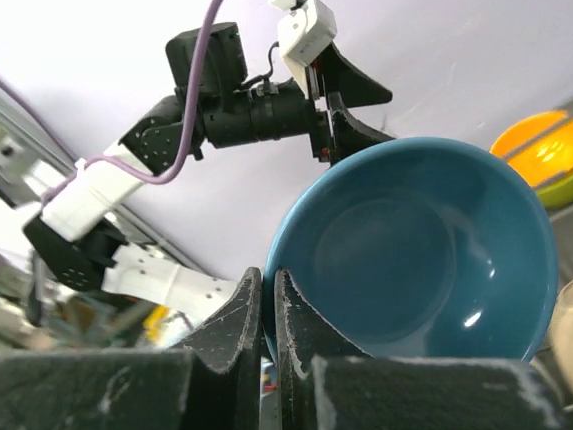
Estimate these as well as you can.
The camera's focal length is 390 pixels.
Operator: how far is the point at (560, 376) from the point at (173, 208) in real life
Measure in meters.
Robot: 0.754
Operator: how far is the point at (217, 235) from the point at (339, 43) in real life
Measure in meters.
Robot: 0.494
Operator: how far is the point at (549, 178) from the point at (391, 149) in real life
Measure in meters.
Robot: 0.408
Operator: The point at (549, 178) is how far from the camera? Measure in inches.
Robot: 17.9
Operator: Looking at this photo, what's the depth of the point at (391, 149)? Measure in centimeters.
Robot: 14.5
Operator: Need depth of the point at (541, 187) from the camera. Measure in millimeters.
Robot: 459
